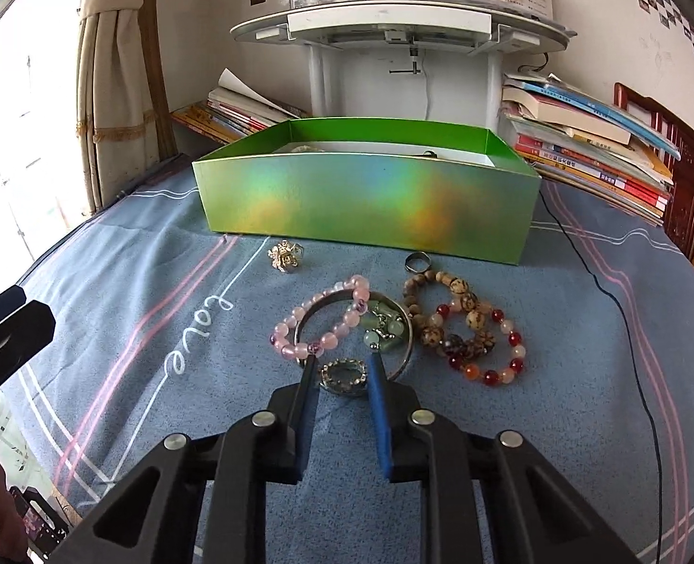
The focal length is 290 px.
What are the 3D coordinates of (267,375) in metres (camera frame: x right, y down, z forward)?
(-0.041, 0.047, 0.140)

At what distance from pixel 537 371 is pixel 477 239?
104 mm

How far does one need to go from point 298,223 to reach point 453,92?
1.645 feet

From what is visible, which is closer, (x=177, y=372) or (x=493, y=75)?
(x=177, y=372)

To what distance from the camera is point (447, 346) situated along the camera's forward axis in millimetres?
136

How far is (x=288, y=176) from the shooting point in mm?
203

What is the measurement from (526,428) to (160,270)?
279 millimetres

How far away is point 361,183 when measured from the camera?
7.61 inches

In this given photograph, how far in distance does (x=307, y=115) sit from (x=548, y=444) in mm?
663

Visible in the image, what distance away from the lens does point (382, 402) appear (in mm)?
88

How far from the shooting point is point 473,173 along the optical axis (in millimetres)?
166

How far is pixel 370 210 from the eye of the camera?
20.6 cm

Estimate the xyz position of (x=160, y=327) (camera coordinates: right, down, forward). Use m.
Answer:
(-0.124, 0.030, 0.165)

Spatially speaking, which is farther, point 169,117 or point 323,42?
point 169,117

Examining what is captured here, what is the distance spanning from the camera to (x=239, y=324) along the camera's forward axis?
6.64 inches

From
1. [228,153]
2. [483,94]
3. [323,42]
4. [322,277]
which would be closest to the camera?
[322,277]

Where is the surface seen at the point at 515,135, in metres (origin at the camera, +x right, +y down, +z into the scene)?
(0.260, -0.228, 0.356)

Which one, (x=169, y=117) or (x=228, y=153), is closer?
(x=228, y=153)

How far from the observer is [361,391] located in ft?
0.420

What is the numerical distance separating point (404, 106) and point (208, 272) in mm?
539

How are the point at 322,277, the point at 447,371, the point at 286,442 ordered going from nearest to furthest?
the point at 286,442
the point at 447,371
the point at 322,277

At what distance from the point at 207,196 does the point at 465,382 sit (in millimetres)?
246

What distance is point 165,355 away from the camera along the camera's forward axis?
14.8cm
